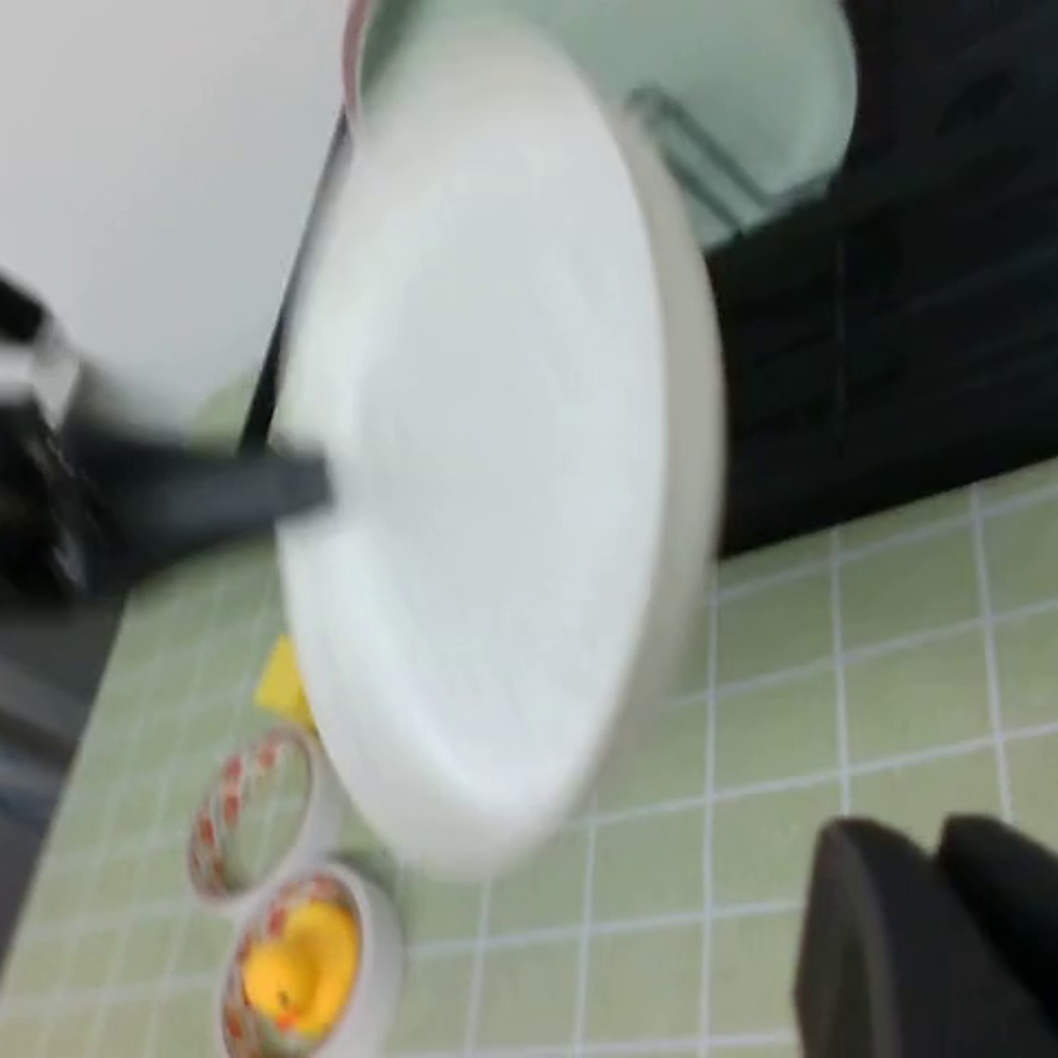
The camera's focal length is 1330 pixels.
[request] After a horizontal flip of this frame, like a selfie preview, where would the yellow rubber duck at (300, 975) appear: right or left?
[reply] right
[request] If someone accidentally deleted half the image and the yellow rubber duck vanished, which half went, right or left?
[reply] left
